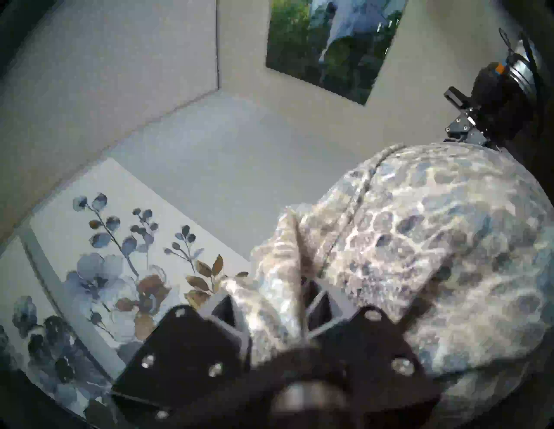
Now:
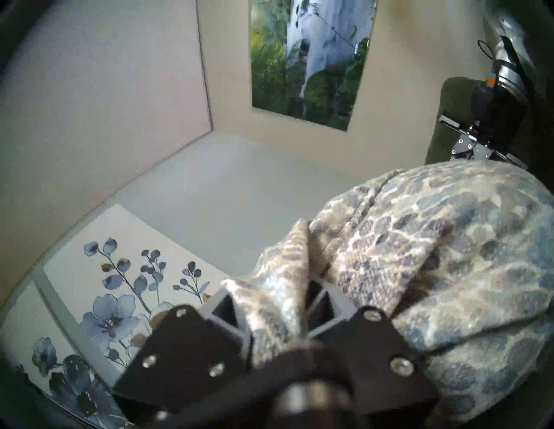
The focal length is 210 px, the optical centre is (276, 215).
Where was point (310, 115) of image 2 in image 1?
[328, 83]
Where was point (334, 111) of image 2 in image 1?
[355, 82]
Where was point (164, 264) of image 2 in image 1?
[156, 225]
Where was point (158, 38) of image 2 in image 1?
out of view
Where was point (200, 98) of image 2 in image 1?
[209, 52]
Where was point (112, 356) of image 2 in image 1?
[94, 319]
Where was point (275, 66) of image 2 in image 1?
[296, 26]
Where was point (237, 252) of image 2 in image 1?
[235, 221]
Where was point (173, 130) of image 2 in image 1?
[177, 84]
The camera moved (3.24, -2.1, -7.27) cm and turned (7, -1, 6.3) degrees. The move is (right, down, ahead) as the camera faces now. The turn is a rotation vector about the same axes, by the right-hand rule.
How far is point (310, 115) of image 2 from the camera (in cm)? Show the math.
Same point in image 1: (328, 83)
Lens distortion: too large to triangulate
Depth ≈ 152.6 cm
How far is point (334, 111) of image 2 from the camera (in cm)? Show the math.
Same point in image 1: (355, 82)
Lens distortion: too large to triangulate
Depth ≈ 143.1 cm
